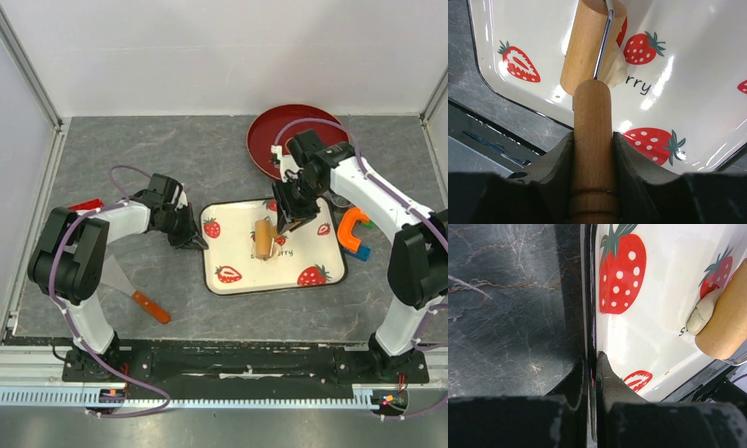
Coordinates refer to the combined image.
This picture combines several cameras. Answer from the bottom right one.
Prompt: Which way should the end effector shift to line up with the roller at (744,307), left or right?
Response: right

Prompt: How far forward must the end effector still travel before its fingertips draw even with the roller at (744,307) in centimetres? A rough figure will do.
Response: 5

